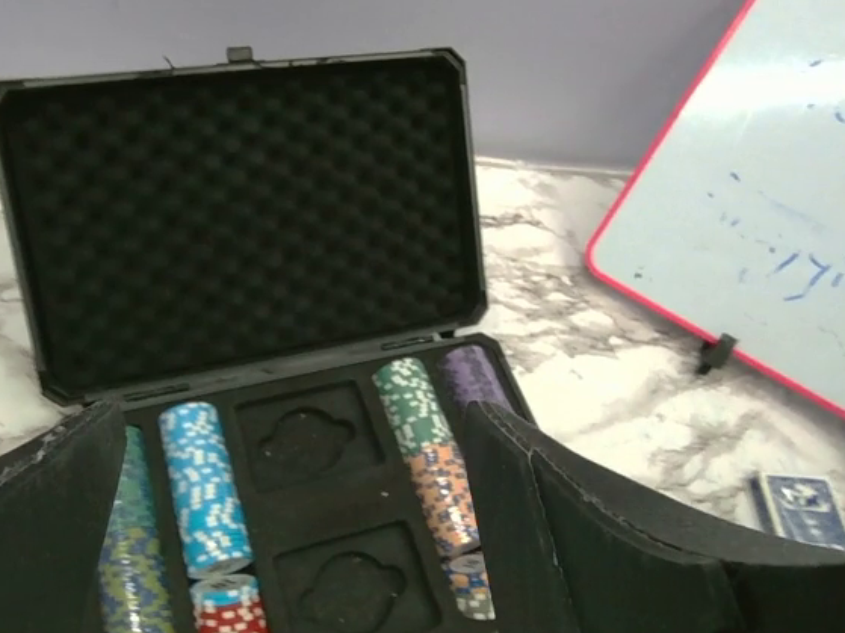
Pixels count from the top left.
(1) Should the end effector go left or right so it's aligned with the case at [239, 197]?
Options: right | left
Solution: left
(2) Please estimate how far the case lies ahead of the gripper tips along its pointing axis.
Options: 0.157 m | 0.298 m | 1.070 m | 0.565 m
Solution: 0.298 m
